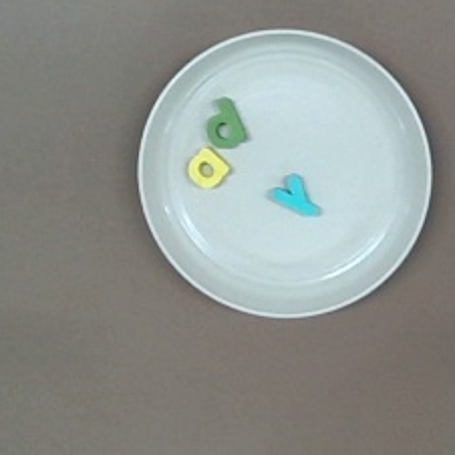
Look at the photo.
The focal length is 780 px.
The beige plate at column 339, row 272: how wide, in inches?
7.9 inches
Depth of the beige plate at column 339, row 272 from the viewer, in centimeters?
55.7 centimeters
